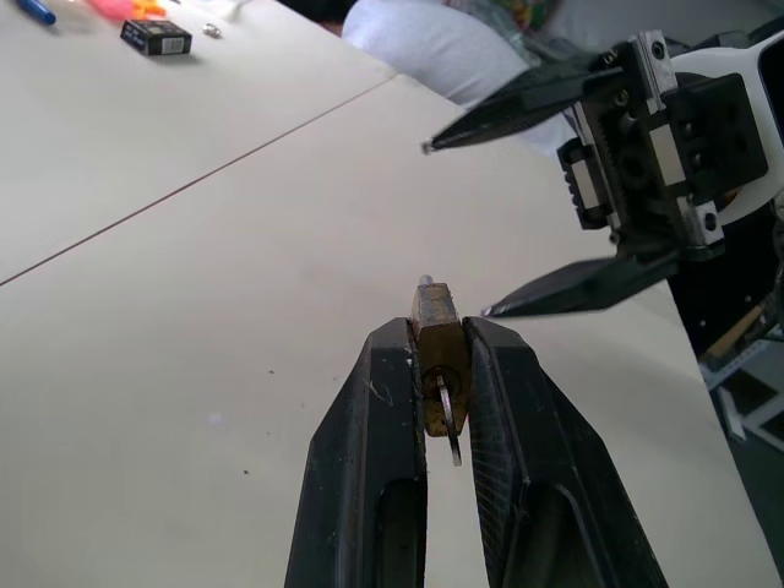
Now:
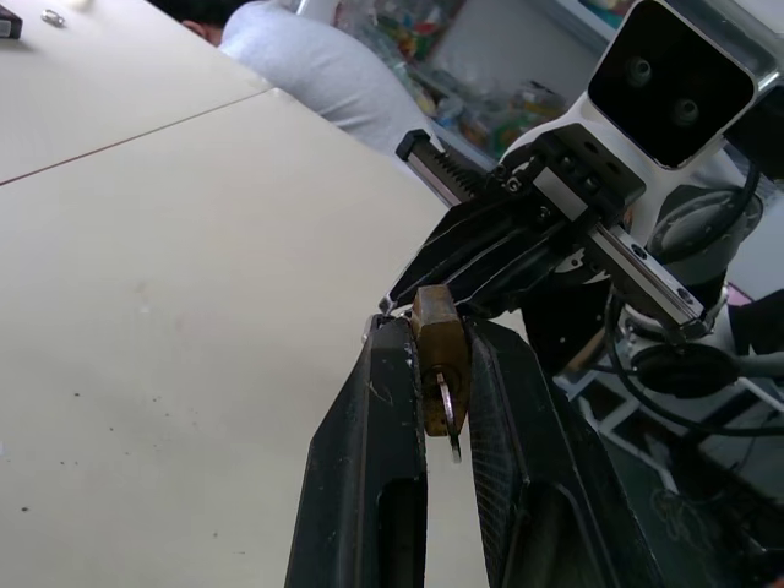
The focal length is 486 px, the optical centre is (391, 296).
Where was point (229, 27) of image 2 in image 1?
[348, 23]
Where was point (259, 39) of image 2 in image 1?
[379, 28]
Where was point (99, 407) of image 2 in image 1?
[288, 384]
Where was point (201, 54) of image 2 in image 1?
[333, 49]
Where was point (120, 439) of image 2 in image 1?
[308, 414]
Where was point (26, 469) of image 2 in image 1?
[239, 437]
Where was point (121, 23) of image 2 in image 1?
[263, 28]
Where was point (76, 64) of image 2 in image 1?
[233, 70]
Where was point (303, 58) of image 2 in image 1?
[422, 42]
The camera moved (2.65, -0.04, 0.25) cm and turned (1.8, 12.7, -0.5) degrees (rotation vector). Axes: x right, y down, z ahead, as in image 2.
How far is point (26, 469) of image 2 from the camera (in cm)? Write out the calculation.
In image 1: (239, 437)
Lens distortion: small
Corrected for the turn = (239, 437) rotated by (-1.8, -12.7, 0.5) degrees = (106, 467)
Parallax in x = 106 - 26 = 80 px
Pixels from centre = 106 - 391 = -285 px
Depth = (focal length × move right - pixels from centre × move ahead) / parallax = (486 × 2.65 - (-285) × 0.25) / 80 = (1287.9 - (-71.25)) / 80 = 1359.15 / 80 = 17.0 cm
